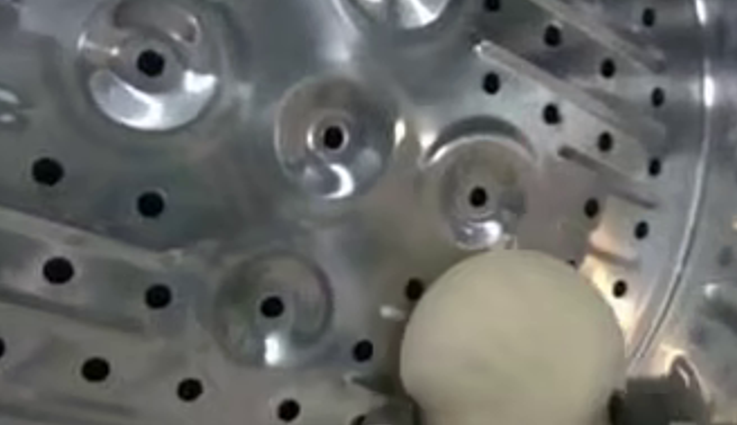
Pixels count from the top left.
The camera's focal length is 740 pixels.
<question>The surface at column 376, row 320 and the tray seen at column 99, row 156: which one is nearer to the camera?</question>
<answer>Should be the tray seen at column 99, row 156.</answer>
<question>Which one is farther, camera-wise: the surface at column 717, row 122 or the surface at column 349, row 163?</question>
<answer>The surface at column 717, row 122, it's more distant.</answer>
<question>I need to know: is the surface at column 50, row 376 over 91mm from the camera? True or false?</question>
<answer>true</answer>
